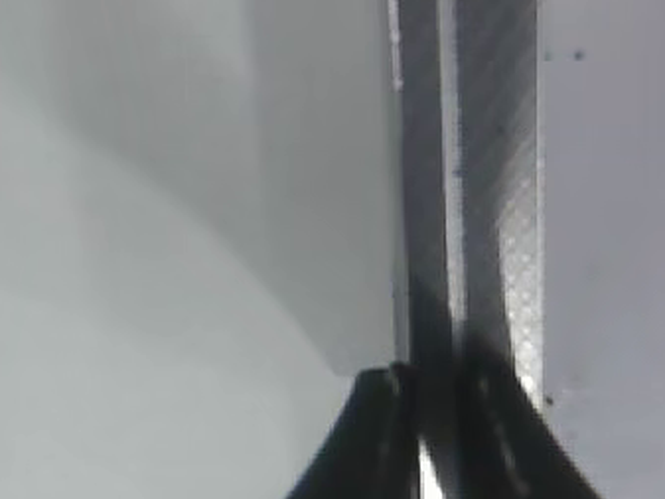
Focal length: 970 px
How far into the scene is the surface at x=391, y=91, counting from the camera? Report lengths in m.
Estimated at 0.107 m.
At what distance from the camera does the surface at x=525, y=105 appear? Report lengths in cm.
About 10.4 cm.
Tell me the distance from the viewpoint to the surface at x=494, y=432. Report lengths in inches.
Maybe 3.9 in.
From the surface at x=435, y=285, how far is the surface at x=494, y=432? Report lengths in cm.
Just about 2.1 cm.
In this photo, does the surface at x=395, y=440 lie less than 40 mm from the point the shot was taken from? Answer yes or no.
no
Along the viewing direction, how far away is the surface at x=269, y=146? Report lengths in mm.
The camera is 119 mm from the surface at x=269, y=146.
